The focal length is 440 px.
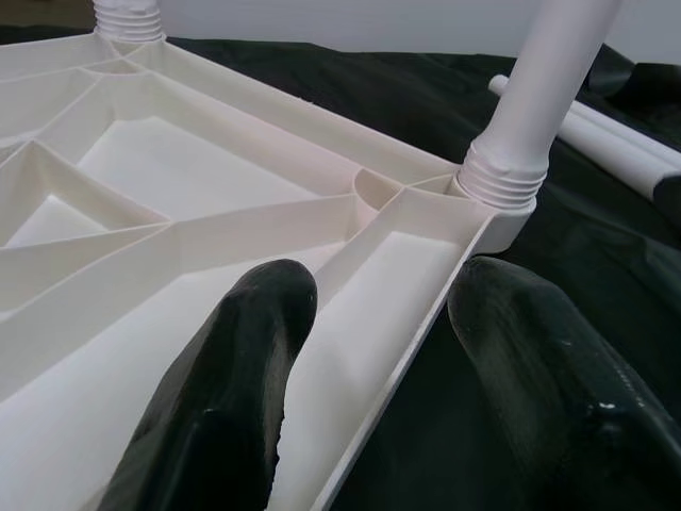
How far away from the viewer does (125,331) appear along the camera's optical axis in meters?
0.179

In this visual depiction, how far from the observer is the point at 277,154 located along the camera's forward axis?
11.18 inches

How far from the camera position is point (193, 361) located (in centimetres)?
6.4

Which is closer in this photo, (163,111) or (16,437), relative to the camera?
(16,437)

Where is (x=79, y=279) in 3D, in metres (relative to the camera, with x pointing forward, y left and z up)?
(0.165, 0.104, -0.009)

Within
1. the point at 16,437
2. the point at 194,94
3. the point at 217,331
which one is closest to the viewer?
the point at 217,331

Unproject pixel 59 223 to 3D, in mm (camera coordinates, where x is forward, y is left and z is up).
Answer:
(218, 148, 17)

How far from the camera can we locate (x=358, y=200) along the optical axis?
0.246 metres

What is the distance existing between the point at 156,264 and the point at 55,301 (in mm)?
43

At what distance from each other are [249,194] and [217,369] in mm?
218

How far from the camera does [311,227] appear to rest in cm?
23.7

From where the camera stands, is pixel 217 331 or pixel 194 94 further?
pixel 194 94

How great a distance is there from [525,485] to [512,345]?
0.069 feet

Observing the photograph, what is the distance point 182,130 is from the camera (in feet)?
1.028

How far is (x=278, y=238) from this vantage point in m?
0.229

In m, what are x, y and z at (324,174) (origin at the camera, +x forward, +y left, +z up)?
(0.273, 0.015, 0.052)

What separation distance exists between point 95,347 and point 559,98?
0.823 feet

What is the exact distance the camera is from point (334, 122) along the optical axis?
0.289 metres

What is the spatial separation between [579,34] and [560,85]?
24 mm

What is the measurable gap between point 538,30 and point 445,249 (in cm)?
12.4

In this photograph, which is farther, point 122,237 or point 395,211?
point 395,211

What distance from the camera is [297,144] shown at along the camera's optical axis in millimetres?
273

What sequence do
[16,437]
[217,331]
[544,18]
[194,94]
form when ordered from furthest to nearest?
[194,94], [544,18], [16,437], [217,331]
